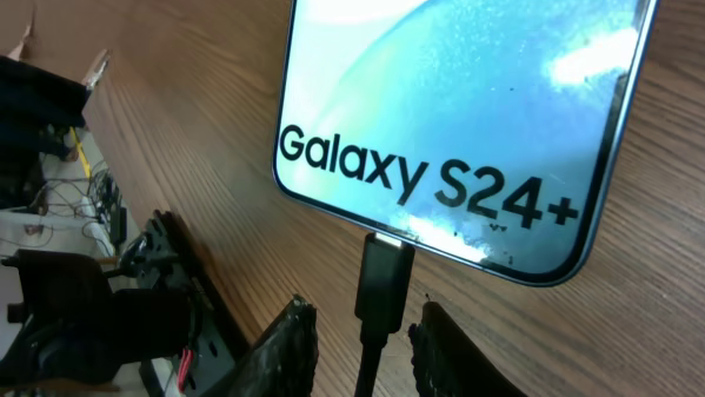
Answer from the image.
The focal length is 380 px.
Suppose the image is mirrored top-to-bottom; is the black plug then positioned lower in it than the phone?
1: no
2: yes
1

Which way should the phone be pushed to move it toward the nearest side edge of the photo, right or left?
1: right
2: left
1

